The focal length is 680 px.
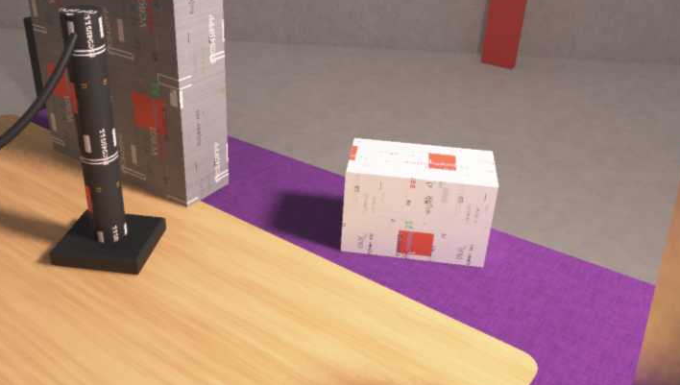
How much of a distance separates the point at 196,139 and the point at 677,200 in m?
0.398

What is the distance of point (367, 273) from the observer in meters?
0.550

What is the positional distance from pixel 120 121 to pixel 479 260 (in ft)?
1.137

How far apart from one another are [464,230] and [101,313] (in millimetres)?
286

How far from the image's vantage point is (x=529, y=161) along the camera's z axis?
9.007ft

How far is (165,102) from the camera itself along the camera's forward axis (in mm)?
576

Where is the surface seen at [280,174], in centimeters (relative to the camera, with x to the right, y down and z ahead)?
(-6.0, -1.9, 68.8)

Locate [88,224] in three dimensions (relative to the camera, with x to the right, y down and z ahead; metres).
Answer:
(-0.210, 0.027, 0.560)

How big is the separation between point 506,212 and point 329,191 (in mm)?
1825

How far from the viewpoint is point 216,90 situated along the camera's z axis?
0.601 metres

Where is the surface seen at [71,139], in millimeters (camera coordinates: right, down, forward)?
(-273, -54, 678)

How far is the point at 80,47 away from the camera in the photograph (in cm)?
45.8

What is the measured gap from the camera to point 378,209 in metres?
0.550

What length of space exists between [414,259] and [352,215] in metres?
0.065

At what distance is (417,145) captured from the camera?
582mm

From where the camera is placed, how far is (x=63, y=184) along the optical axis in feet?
2.111

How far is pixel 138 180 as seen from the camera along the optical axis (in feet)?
2.108

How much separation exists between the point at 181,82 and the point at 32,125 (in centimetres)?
29.3
